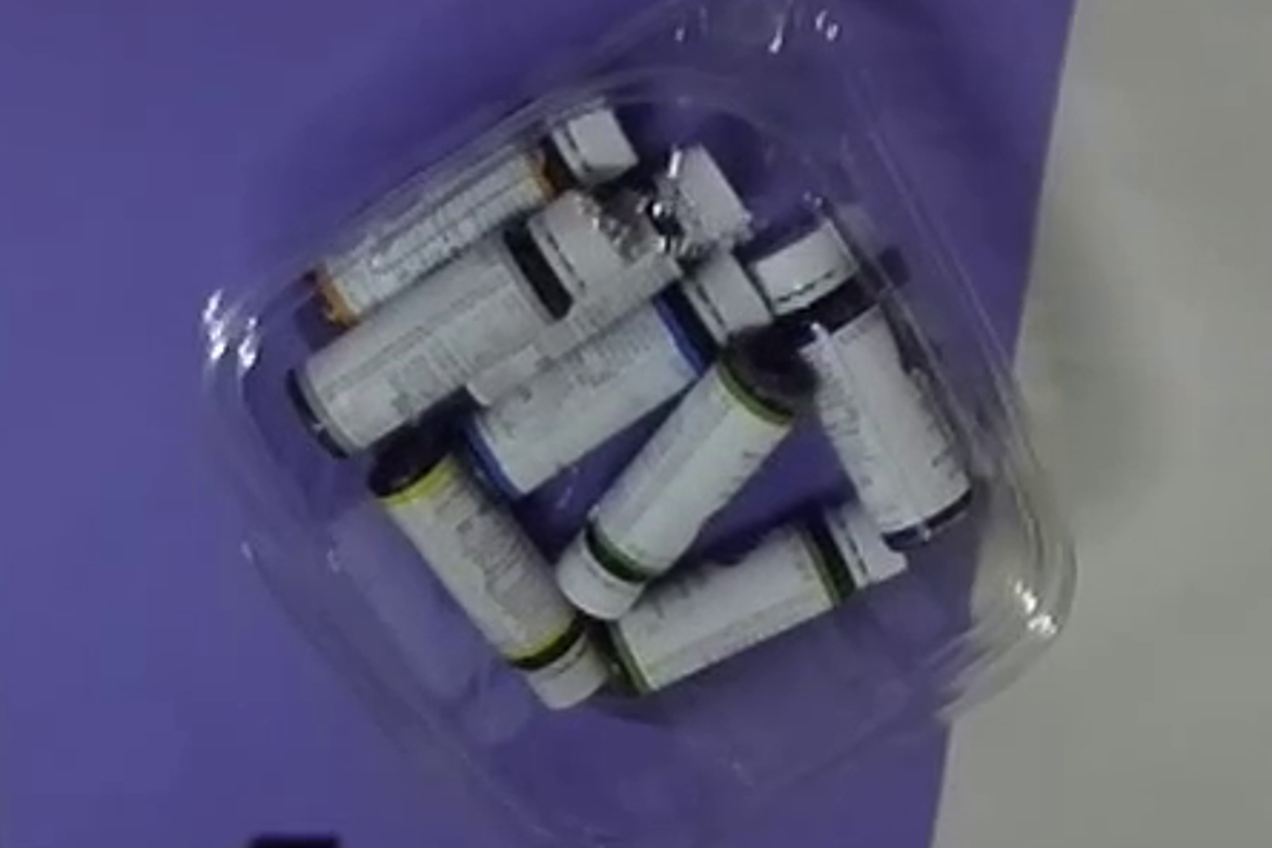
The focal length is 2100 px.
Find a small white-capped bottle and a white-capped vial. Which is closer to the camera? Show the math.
Small white-capped bottle: at (749, 597), depth ≈ 52.1 cm
White-capped vial: at (583, 153), depth ≈ 46.1 cm
Compare the depths: 46.1 < 52.1
Answer: white-capped vial
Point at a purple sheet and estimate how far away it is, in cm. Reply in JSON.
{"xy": [201, 53], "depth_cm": 46.5}
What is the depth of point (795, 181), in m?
0.489
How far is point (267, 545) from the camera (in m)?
0.526
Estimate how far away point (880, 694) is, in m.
0.566
